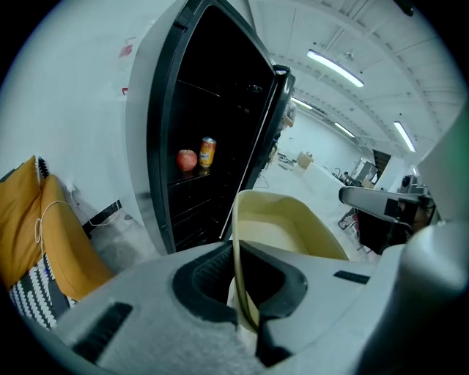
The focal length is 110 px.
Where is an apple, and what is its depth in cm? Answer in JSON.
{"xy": [186, 160], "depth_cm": 36.1}
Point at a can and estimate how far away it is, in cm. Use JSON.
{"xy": [208, 151], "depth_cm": 43.4}
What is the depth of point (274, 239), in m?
0.153
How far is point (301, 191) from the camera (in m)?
2.498
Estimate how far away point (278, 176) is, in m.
2.781
